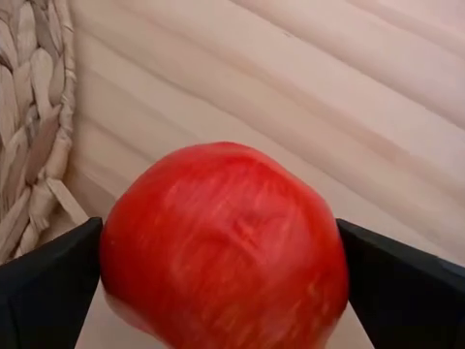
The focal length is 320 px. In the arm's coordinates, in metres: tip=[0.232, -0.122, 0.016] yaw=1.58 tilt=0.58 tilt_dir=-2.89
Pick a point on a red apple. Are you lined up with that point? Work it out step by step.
Red apple: pixel (221, 241)
Going straight down, the gripper lands at: (220, 229)
Gap right in the image ~ 0.003 m
Gap up in the image ~ -0.004 m
Image right, in the arm's axes = (cos(yaw), sin(yaw)) = (cos(1.58), sin(1.58)) = (-0.009, 1.000)
Image up, in the arm's axes = (-sin(yaw), cos(yaw)) = (-1.000, -0.009)
Move = gap right * image right + gap up * image up = 0.003 * (-0.009, 1.000) + (-0.004) * (-1.000, -0.009) = (0.004, 0.003) m
New position = tip + move = (0.232, -0.122) + (0.004, 0.003) = (0.236, -0.119) m
Distance to move = sqrt(0.004**2 + 0.003**2) = 0.005 m
Lined up (within 0.02 m)? 0.005 < 0.02, so yes
